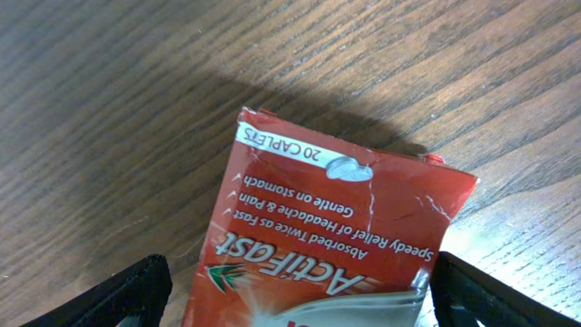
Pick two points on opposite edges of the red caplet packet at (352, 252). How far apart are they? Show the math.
True span ≈ 6.4 cm
Endpoints: (213, 215), (431, 274)
Span in the image = √((431 - 213)² + (274 - 215)²) = 226 px
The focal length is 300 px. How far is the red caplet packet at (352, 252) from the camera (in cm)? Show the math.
Distance from the camera = focal length · true span / span in the image = 300 · 6.4 / 226 = 8.5 cm
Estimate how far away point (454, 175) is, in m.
0.082
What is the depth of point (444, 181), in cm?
8.2
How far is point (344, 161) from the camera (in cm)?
8.2
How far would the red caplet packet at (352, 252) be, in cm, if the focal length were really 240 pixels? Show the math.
Distance from the camera = focal length · true span / span in the image = 240 · 6.4 / 226 = 6.8 cm
